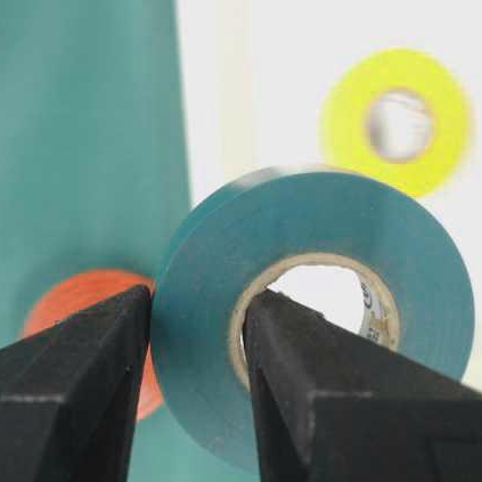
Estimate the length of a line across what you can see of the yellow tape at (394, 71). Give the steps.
Real size ~ 7.1 cm
Edge pixels: (333, 91), (466, 144)
Size in pixels = sqrt((466 - 333)**2 + (144 - 91)**2) = 143 px
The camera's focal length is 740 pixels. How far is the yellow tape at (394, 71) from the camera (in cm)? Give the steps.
Distance from the camera = focal length * real size / size in pixels = 740 * 7.1 / 143 = 36.7 cm
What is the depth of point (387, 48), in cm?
37.1
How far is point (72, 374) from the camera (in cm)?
10.2
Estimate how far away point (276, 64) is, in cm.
36.2
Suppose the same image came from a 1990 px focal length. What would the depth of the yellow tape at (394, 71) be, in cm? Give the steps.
Distance from the camera = focal length * real size / size in pixels = 1990 * 7.1 / 143 = 98.8 cm
